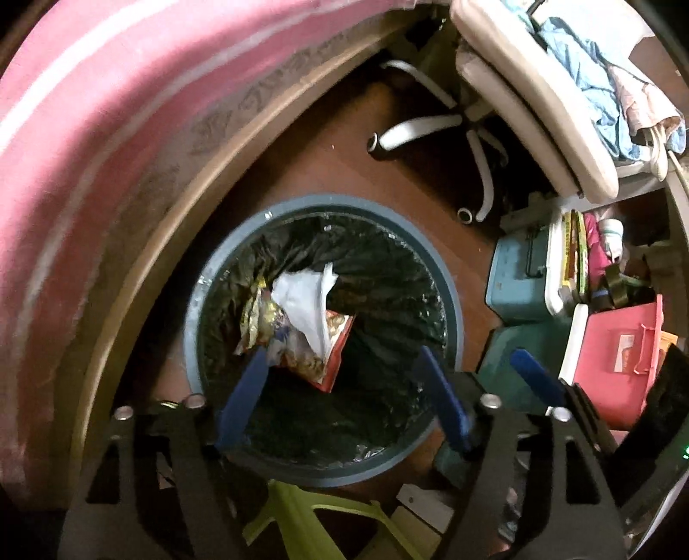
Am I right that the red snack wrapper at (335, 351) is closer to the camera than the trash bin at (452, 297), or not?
no
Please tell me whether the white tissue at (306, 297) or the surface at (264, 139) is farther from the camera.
white tissue at (306, 297)
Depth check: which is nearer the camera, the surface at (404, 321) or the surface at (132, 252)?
surface at (132, 252)
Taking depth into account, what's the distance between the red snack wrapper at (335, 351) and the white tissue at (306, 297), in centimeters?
10.4
